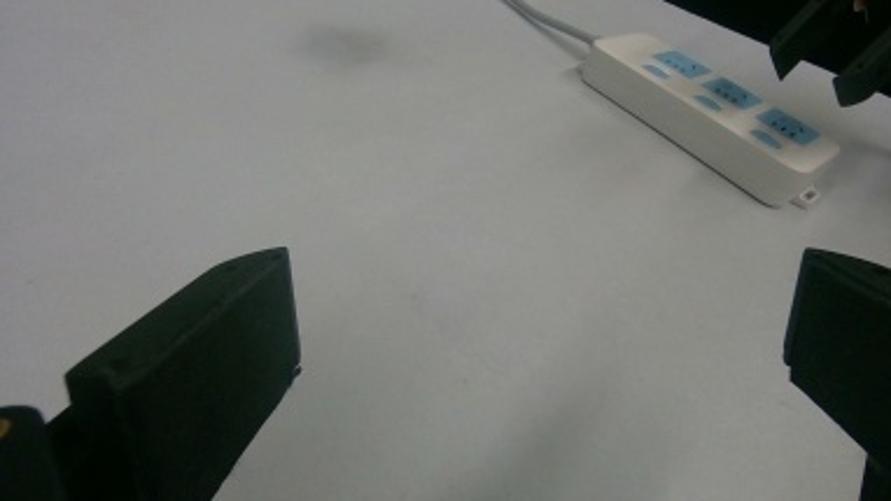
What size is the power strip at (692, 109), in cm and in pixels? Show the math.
Actual span: about 16.5 cm
Edges: (591, 51), (815, 181)
Apparent span = sqrt((815 - 591)^2 + (181 - 51)^2) = 259 px
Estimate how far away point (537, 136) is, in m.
0.30
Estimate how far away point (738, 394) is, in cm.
19.8
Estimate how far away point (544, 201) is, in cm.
25.9
